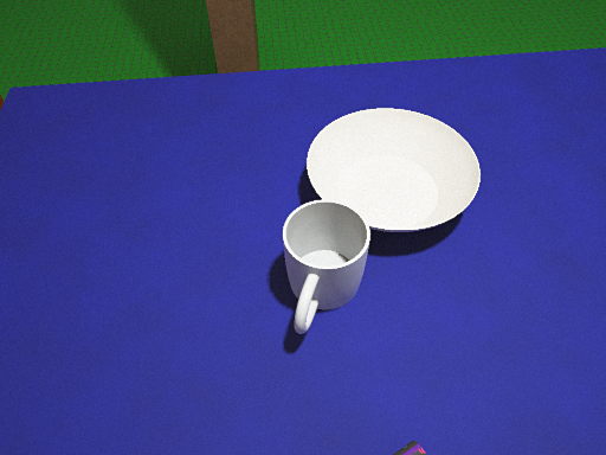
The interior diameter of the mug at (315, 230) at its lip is 3 in.
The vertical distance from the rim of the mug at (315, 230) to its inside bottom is 3 in.
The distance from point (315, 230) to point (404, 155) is 7 in.
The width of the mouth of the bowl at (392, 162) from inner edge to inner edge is 7 in.
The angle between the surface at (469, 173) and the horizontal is 56°.
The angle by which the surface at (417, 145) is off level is 47°.
